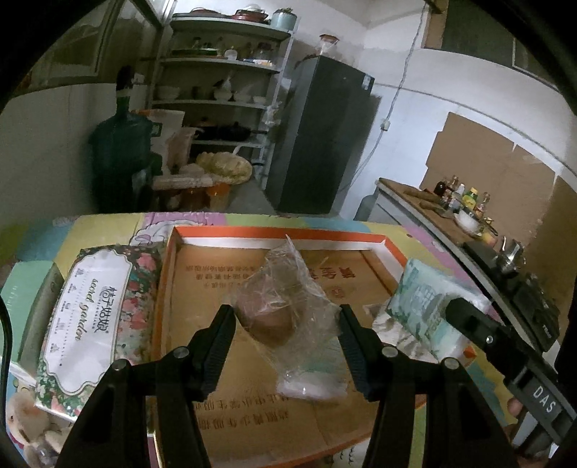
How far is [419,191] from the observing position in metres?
1.05

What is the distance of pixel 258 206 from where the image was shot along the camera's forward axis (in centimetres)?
99.1

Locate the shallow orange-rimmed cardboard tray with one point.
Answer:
(281,234)

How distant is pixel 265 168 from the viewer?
2140 mm

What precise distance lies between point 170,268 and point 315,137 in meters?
1.79

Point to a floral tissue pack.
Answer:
(97,313)

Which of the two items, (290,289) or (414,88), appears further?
(414,88)

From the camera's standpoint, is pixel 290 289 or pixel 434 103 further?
pixel 434 103

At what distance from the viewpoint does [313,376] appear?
0.14m

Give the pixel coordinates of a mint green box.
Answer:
(25, 299)

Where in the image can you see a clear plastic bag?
(289, 306)

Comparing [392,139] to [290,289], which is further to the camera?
[392,139]

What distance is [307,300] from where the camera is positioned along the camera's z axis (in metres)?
0.11

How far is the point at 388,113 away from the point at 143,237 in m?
2.08

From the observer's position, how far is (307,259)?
0.913 ft

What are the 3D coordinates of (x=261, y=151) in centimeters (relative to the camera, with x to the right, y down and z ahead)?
(-21.5, -88.1, 179.7)

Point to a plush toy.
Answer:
(25,425)

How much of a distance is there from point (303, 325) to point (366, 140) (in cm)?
220.7

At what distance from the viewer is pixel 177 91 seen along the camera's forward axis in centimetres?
122.3

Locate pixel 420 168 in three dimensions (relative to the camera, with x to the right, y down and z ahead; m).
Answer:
(1.013, -0.628, 1.366)

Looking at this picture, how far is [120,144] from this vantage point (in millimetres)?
570

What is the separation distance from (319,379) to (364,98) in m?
2.05
